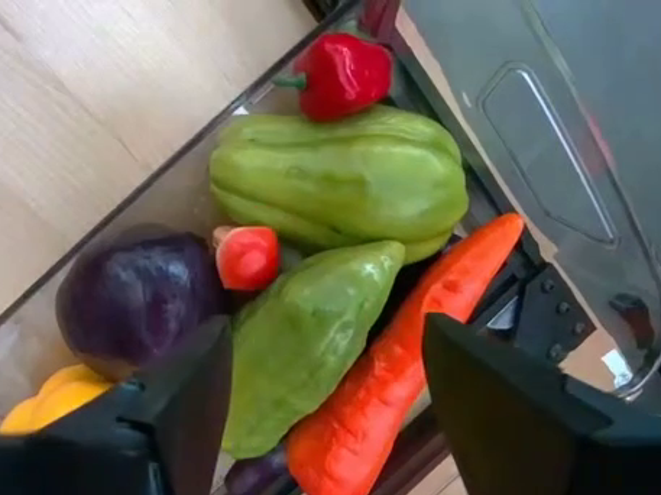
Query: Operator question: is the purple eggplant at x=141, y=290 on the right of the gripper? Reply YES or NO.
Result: NO.
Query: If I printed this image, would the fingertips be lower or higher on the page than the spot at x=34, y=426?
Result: Higher.
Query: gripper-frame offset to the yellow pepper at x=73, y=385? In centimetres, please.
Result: Left by 9 cm; down by 6 cm; forward by 6 cm.
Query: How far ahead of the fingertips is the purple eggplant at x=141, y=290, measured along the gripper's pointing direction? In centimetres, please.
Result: 7 cm.
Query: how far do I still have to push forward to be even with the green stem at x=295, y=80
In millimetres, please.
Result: 97 mm.
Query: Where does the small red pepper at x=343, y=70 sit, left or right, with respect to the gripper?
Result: Right.
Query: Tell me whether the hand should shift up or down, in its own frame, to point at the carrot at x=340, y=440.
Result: Down.
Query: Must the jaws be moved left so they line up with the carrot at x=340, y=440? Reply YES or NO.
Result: NO.
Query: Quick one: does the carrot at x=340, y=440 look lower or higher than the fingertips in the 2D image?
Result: Lower.
